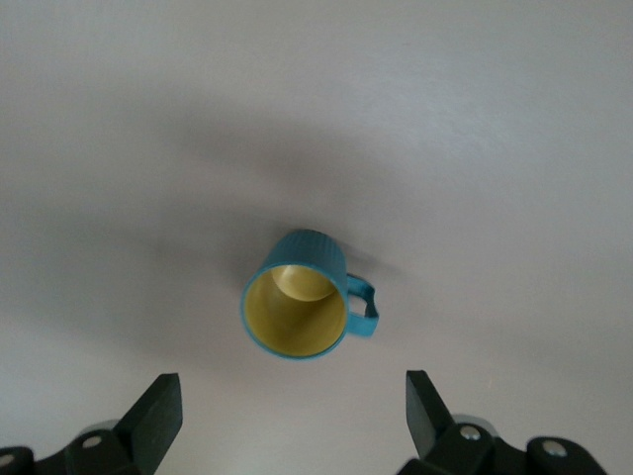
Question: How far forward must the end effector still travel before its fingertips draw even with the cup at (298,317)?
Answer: The cup at (298,317): 18.7 centimetres.

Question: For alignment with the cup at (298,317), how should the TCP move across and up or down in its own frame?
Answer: Move the gripper 0.7 centimetres to the left and 3.4 centimetres down.

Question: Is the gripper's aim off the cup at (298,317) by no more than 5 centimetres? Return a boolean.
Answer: True

